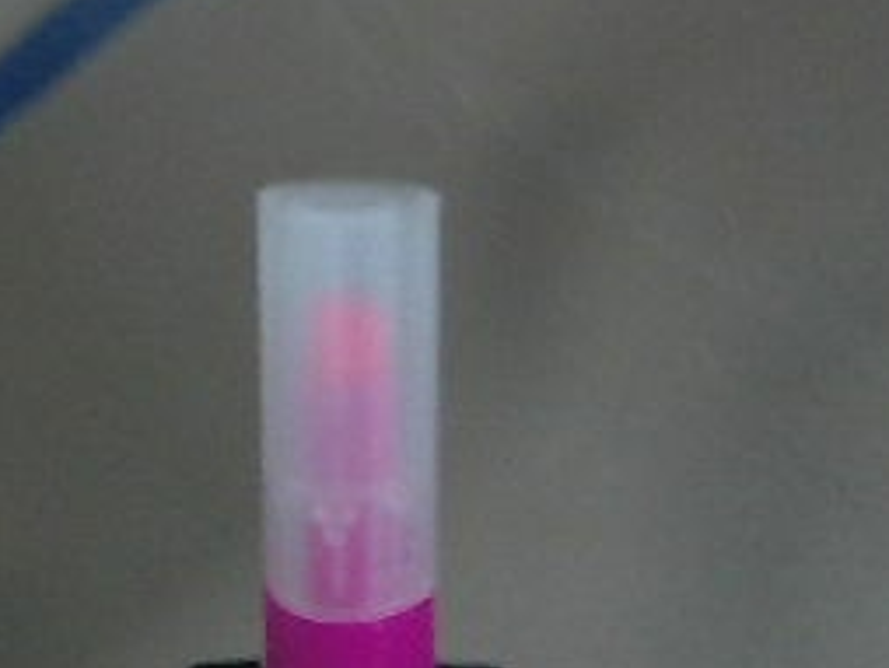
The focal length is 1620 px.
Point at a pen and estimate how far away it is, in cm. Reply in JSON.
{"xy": [344, 250], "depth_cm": 14.0}
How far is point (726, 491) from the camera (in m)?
0.27
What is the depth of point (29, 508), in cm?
27.3
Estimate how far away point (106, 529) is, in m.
0.27
